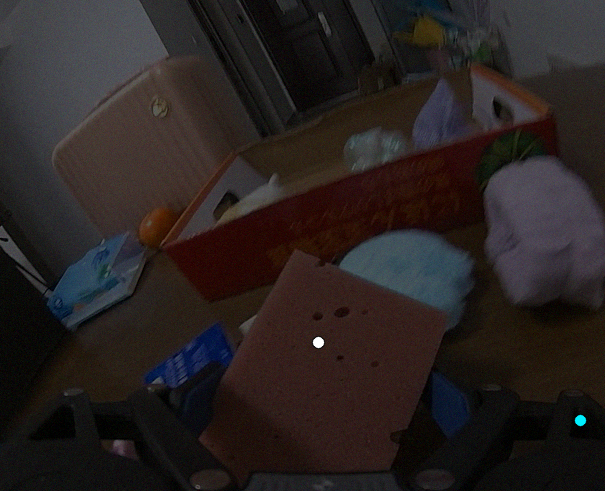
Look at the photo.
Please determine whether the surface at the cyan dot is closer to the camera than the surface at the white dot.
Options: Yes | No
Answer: Yes
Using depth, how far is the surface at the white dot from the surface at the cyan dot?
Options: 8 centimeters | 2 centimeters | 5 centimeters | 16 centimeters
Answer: 8 centimeters
